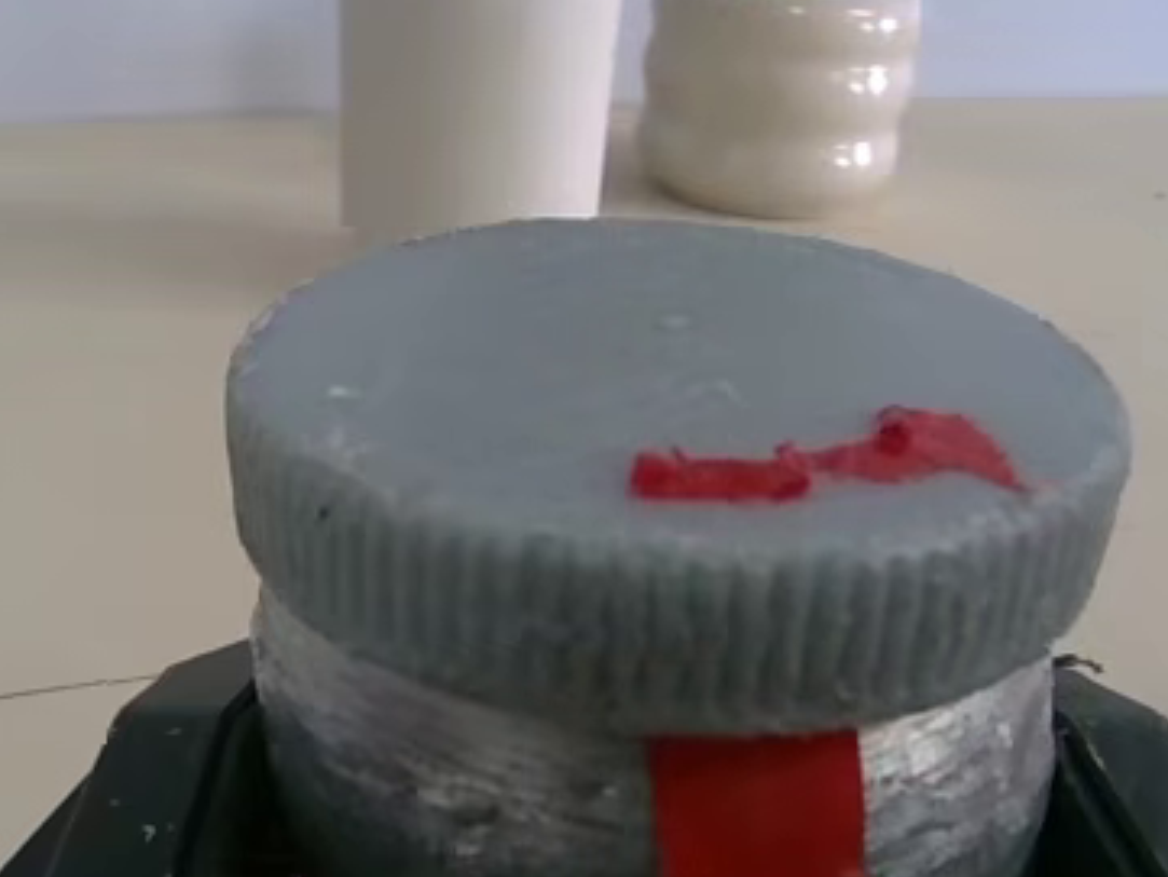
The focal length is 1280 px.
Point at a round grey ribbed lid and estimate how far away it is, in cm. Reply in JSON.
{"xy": [444, 409], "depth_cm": 6.5}
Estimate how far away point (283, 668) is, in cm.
6.9
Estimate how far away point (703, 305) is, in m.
0.08
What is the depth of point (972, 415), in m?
0.07
